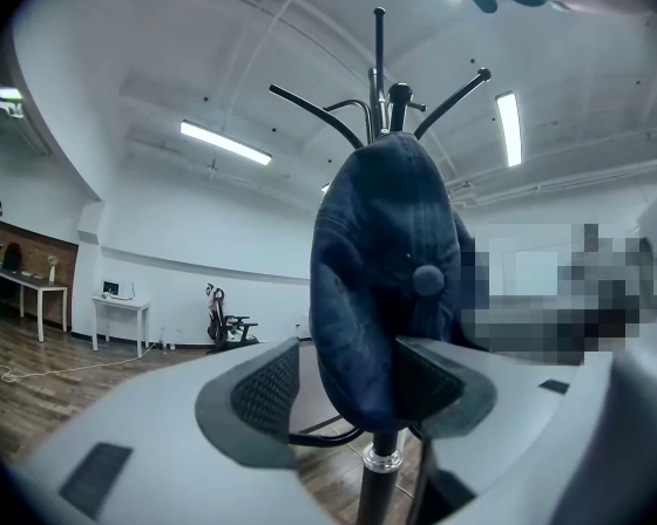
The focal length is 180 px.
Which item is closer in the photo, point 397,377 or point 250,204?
point 397,377

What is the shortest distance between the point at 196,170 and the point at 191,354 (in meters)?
2.97

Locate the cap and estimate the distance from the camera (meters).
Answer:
(379, 265), 0.095 meters

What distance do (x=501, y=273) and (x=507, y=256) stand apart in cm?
31.8

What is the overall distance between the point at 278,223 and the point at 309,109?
349.0 centimetres

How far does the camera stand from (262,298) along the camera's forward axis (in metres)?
3.25

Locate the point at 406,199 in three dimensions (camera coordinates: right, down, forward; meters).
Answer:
(0.045, -0.036, 0.093)

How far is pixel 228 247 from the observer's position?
2901 millimetres

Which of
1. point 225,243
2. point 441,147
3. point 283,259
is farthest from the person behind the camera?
point 283,259

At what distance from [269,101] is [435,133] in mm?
2331

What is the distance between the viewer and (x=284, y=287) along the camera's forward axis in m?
3.53

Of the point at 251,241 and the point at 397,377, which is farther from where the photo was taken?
the point at 251,241

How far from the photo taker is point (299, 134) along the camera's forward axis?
7.323 ft

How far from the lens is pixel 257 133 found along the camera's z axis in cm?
216.2

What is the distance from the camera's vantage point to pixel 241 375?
0.07 m

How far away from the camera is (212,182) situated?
2.73 m

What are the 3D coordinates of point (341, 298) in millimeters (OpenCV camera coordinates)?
(7, 19, 93)

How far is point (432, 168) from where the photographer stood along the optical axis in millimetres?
91
